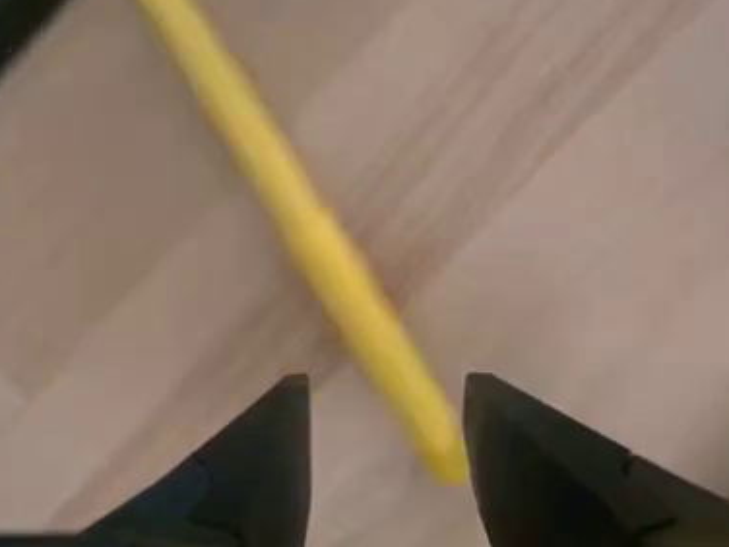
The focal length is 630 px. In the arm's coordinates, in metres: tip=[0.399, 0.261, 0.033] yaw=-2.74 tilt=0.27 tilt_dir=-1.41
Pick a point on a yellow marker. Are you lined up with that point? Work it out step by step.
Yellow marker: at (328, 258)
Spot straight below the gripper: (357, 374)
Offset right in the picture ≈ -0.007 m
Offset up in the picture ≈ 0.027 m
Picture right, in the arm's axes = (cos(yaw), sin(yaw)) = (cos(-2.74), sin(-2.74)) = (-0.920, -0.391)
Picture up, in the arm's axes = (-sin(yaw), cos(yaw)) = (0.391, -0.920)
Move = offset right × picture right + offset up × picture up = -0.007 × (-0.920, -0.391) + 0.027 × (0.391, -0.920) = (0.017, -0.022) m
New position = tip + move = (0.399, 0.261) + (0.017, -0.022) = (0.416, 0.239) m
Distance to move = √(0.017² + (-0.022)²) = 0.028 m
Lined up (within 0.02 m)? 0.028 ≥ 0.02, so no
